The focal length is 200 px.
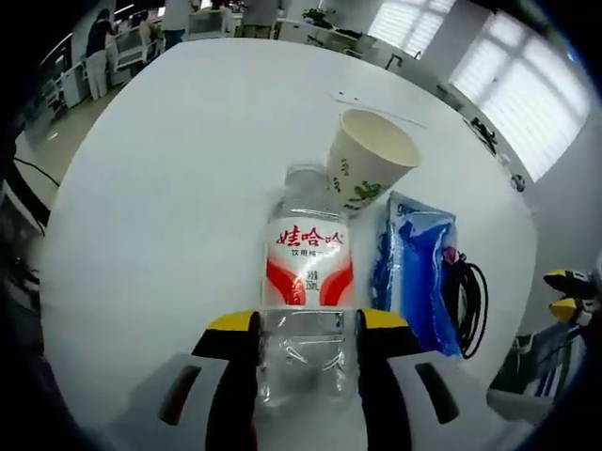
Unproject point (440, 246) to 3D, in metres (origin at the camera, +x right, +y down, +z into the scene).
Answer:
(0.124, 0.021, 0.155)

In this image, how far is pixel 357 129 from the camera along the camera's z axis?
13.4 centimetres

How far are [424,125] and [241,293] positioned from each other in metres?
0.57

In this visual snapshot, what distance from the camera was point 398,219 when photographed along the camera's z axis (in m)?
0.17

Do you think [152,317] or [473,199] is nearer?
[152,317]

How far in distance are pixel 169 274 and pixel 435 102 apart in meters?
1.20

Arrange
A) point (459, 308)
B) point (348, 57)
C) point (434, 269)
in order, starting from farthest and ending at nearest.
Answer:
1. point (348, 57)
2. point (459, 308)
3. point (434, 269)

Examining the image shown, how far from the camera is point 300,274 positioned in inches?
3.77

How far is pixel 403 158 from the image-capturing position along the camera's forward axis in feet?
0.44

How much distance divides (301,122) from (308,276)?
0.739ft

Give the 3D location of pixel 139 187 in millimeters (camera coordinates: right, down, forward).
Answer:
(-165, -36, 142)

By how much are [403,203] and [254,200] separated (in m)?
0.15

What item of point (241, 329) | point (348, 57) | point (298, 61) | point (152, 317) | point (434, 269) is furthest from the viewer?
point (348, 57)

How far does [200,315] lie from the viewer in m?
0.12

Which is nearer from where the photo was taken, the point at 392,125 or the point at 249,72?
the point at 392,125

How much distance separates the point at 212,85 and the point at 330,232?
0.33 meters

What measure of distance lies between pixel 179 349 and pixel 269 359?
7.8 centimetres

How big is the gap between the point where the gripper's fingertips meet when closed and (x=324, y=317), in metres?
0.04

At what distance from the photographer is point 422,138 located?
36.4 centimetres

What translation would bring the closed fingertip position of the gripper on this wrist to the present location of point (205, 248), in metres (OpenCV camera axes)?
(-0.076, -0.031, 0.015)

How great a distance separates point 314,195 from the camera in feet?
0.43

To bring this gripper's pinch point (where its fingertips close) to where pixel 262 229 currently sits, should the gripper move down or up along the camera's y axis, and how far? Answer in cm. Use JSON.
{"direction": "up", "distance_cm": 4.6}

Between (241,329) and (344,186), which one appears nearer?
(241,329)

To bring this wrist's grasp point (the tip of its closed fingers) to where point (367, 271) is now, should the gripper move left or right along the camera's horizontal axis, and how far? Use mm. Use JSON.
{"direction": "right", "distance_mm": 56}

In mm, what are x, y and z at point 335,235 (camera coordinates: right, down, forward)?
(16, 6, 110)

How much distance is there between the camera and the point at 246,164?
18.8 cm

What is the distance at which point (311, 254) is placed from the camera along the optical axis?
0.10 metres
